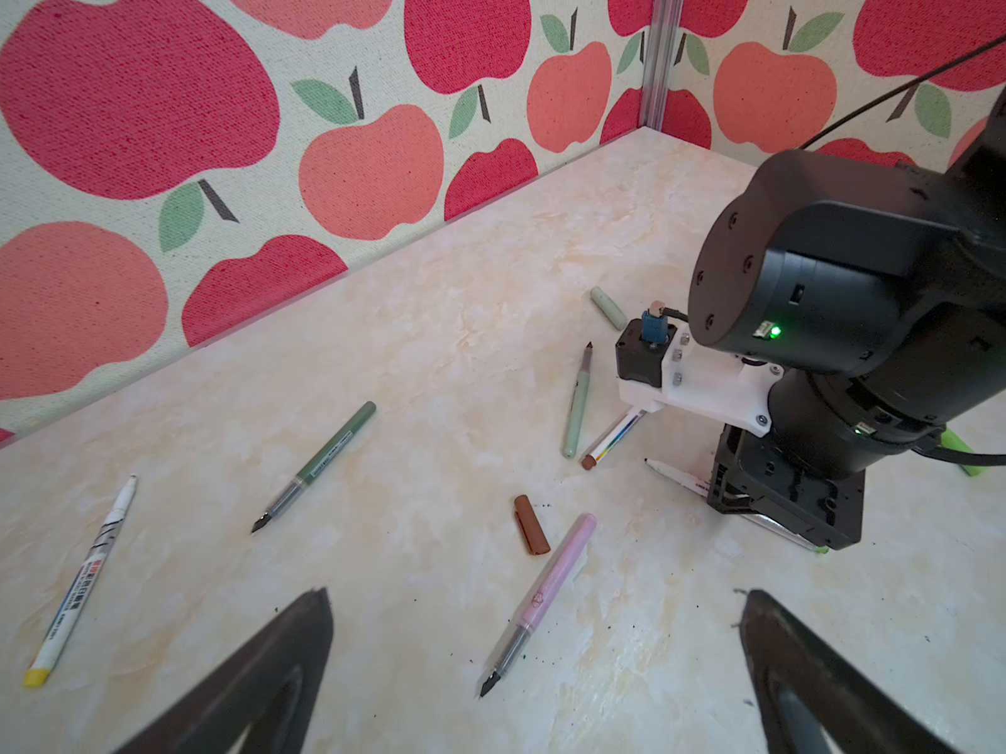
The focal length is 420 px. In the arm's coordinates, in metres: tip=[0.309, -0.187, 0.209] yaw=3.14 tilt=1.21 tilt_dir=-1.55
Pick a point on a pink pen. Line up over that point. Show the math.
Pink pen: at (532, 614)
Spot straight below the gripper: (552, 718)
Error right in the picture ≈ -0.009 m
Error up in the picture ≈ 0.048 m
Picture right, in the arm's axes = (cos(yaw), sin(yaw)) = (cos(3.14), sin(3.14)) = (-1.000, 0.002)
Picture up, in the arm's axes = (-sin(yaw), cos(yaw)) = (-0.002, -1.000)
Move = error right × picture right + error up × picture up = -0.009 × (-1.000, 0.002) + 0.048 × (-0.002, -1.000) = (0.009, -0.048) m
Target = tip + move = (0.309, -0.187) + (0.009, -0.048) = (0.318, -0.235) m
Distance to move = √(0.009² + (-0.048)²) = 0.049 m
Already lined up (within 0.02 m)? 0.049 ≥ 0.02, so no
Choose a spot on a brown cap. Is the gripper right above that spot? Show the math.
Brown cap: at (537, 543)
Spot straight below the gripper: (552, 718)
Error right in the picture ≈ -0.006 m
Error up in the picture ≈ 0.090 m
Picture right, in the arm's axes = (cos(yaw), sin(yaw)) = (cos(3.14), sin(3.14)) = (-1.000, 0.002)
Picture up, in the arm's axes = (-sin(yaw), cos(yaw)) = (-0.002, -1.000)
Move = error right × picture right + error up × picture up = -0.006 × (-1.000, 0.002) + 0.090 × (-0.002, -1.000) = (0.006, -0.090) m
Target = tip + move = (0.309, -0.187) + (0.006, -0.090) = (0.315, -0.277) m
Distance to move = √(0.006² + (-0.090)²) = 0.090 m
Lined up (within 0.02 m)? 0.090 ≥ 0.02, so no
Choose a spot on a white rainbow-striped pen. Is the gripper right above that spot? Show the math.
White rainbow-striped pen: at (75, 598)
Spot straight below the gripper: (552, 718)
Error right in the picture ≈ -0.312 m
Error up in the picture ≈ 0.064 m
Picture right, in the arm's axes = (cos(yaw), sin(yaw)) = (cos(3.14), sin(3.14)) = (-1.000, 0.002)
Picture up, in the arm's axes = (-sin(yaw), cos(yaw)) = (-0.002, -1.000)
Move = error right × picture right + error up × picture up = -0.312 × (-1.000, 0.002) + 0.064 × (-0.002, -1.000) = (0.312, -0.065) m
Target = tip + move = (0.309, -0.187) + (0.312, -0.065) = (0.621, -0.252) m
Distance to move = √(0.312² + (-0.065)²) = 0.319 m
Lined up (within 0.02 m)? 0.319 ≥ 0.02, so no
